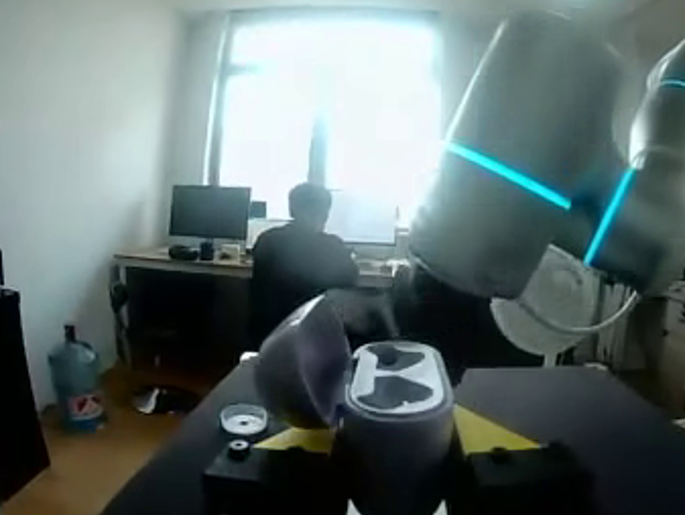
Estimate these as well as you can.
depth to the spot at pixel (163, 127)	2.79 metres
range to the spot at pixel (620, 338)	2.04 metres
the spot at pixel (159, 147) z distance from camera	2.77 metres
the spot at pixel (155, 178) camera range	2.78 metres
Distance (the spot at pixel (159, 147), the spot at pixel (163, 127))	0.16 metres
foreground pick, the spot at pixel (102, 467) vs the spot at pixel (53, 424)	the spot at pixel (102, 467)
